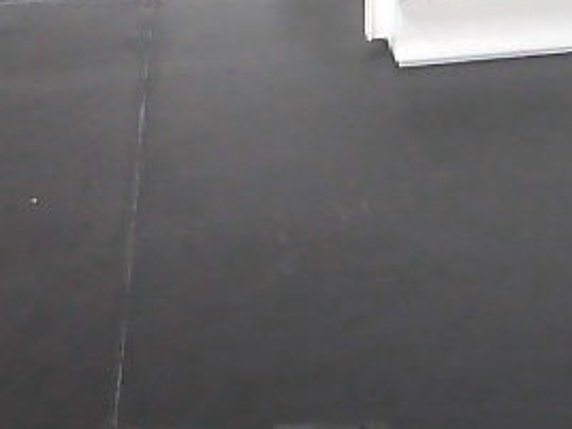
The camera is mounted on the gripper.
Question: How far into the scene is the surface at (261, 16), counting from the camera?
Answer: Its depth is about 0.712 m.

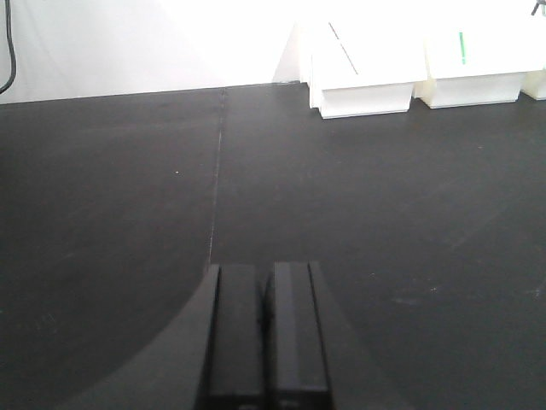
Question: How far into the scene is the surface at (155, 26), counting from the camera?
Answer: Its depth is about 0.747 m.

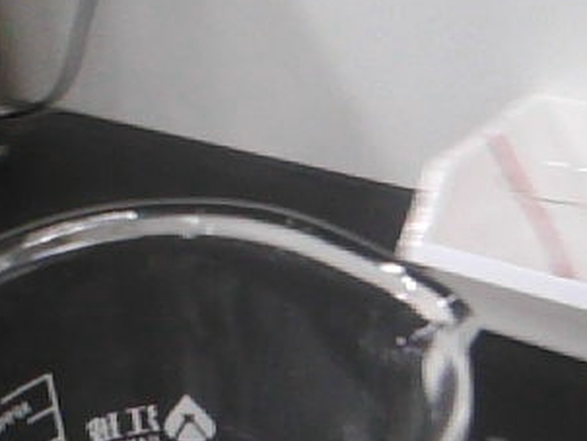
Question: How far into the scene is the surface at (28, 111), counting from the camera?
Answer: Its depth is about 1.088 m.

